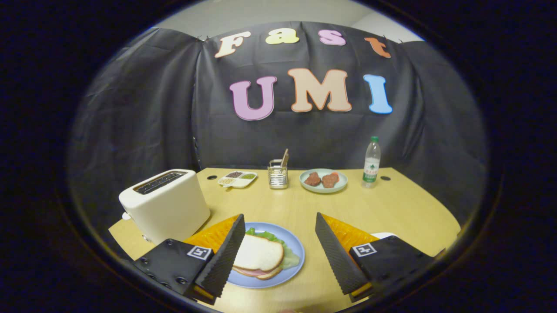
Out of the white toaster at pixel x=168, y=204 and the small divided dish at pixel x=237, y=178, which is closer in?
The white toaster
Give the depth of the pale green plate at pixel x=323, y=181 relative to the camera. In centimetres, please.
57.8 centimetres
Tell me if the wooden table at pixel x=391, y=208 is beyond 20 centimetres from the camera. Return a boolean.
True
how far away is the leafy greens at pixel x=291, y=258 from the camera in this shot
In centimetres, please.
22.0 centimetres
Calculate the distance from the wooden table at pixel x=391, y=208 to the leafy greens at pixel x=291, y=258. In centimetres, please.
37.8 centimetres
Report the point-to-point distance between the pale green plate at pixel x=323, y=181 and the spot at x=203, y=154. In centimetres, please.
87.2 centimetres
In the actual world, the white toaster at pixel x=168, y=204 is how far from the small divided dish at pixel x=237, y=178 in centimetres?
43.1 centimetres
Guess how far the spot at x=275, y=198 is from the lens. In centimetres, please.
50.1 centimetres
